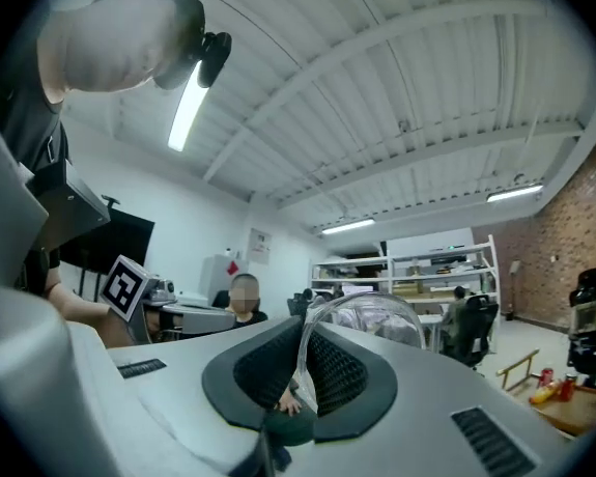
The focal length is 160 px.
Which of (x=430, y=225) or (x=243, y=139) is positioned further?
(x=430, y=225)

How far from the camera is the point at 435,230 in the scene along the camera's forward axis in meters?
3.704

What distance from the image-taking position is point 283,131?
7.525 feet

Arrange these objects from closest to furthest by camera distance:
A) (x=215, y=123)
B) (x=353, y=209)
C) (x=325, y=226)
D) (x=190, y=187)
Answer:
(x=215, y=123), (x=190, y=187), (x=353, y=209), (x=325, y=226)

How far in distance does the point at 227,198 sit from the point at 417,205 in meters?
5.088

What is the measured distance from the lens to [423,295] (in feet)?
10.229

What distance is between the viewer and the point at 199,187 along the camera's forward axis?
3103mm

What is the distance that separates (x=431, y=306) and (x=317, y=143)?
179.77 inches

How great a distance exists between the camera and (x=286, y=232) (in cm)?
477.6

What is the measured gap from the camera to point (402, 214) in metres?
3.970

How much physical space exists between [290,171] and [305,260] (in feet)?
10.350

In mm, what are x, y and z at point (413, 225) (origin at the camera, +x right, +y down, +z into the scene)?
(3573, -405, 4199)

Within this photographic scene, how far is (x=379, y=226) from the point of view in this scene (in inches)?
195.08

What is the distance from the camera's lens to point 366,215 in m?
4.574

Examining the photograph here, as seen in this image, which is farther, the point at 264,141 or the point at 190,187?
the point at 190,187

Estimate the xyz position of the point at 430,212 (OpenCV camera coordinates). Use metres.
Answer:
(3.597, -0.721, 3.455)

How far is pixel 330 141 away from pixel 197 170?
2945 millimetres

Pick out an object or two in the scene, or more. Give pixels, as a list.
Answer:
- cup (380, 317)
